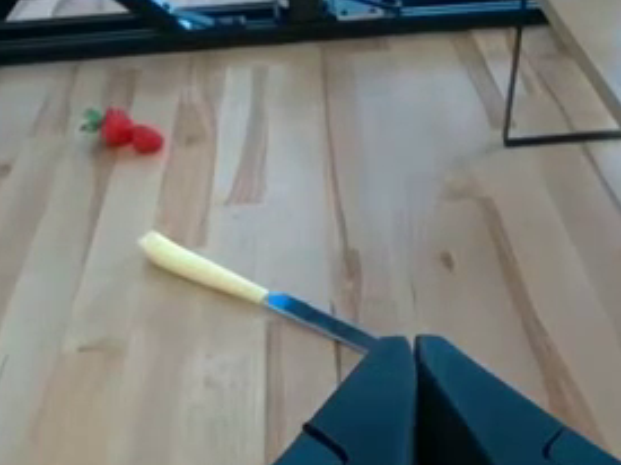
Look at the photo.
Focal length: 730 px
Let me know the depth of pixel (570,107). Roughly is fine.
approximately 65 centimetres
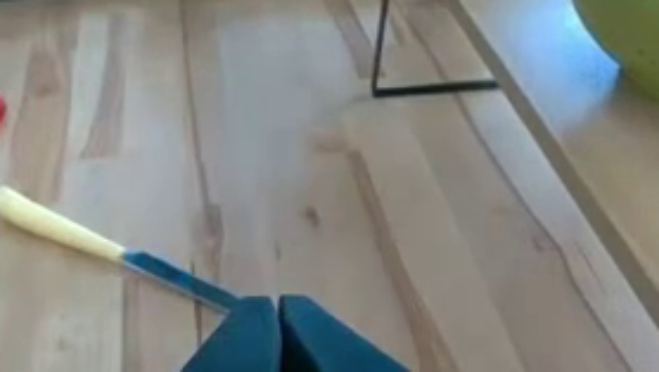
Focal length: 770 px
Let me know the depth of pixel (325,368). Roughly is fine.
approximately 8 centimetres
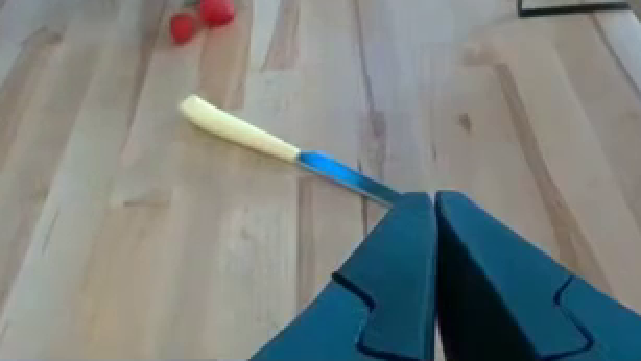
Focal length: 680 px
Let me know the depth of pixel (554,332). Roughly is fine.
approximately 6 centimetres
